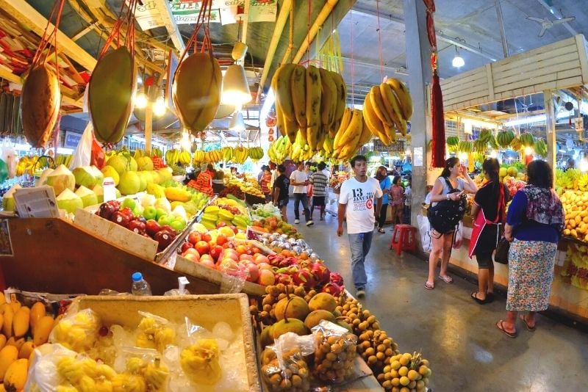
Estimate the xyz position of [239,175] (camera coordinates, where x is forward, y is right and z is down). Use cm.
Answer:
(1384, -233, -87)

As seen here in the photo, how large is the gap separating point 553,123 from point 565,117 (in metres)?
11.0

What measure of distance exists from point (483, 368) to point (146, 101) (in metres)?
5.60

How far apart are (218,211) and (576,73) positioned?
560cm

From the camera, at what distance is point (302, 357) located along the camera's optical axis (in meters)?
1.40

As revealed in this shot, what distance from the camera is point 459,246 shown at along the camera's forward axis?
5.18m

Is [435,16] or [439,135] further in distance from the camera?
[435,16]

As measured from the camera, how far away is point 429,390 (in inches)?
68.6

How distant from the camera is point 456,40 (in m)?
9.23

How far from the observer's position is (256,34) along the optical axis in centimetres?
526

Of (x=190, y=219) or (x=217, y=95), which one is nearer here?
(x=217, y=95)

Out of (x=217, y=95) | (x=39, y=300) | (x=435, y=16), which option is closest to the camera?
(x=217, y=95)

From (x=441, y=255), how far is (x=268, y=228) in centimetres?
296

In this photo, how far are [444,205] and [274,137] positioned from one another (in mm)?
6701

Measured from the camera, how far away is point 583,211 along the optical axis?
3805mm

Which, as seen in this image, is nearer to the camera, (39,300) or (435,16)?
(39,300)

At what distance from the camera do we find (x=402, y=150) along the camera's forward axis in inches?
870

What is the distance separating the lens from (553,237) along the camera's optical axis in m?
3.21

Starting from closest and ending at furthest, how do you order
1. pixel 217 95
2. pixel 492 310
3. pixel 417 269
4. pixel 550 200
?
pixel 217 95
pixel 550 200
pixel 492 310
pixel 417 269

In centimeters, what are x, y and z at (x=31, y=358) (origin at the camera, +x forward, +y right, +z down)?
(111, -91, 56)

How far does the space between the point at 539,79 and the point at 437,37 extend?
4583 mm

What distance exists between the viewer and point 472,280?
5055mm

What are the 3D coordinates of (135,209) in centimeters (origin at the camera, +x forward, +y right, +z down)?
(269, -133, 11)
